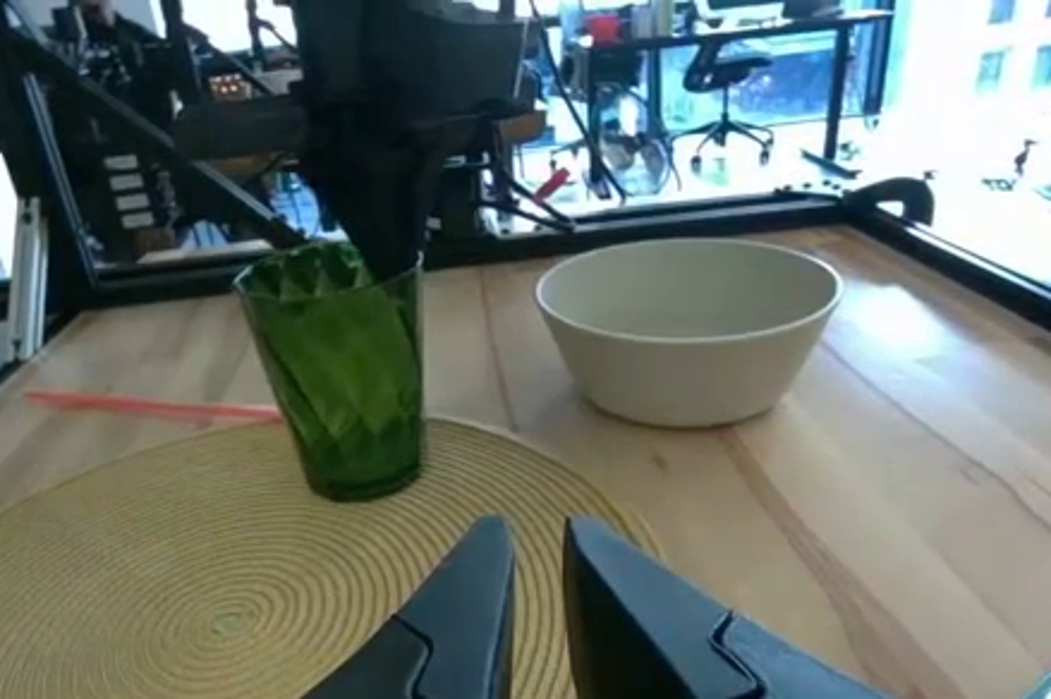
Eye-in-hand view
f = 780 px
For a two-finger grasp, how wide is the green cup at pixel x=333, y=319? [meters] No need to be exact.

0.07

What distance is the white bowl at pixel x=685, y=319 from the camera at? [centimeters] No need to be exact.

52

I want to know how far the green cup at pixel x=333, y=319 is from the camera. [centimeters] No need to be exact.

33

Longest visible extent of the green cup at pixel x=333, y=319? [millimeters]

128

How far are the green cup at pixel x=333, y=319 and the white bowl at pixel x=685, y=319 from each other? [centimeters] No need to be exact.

27

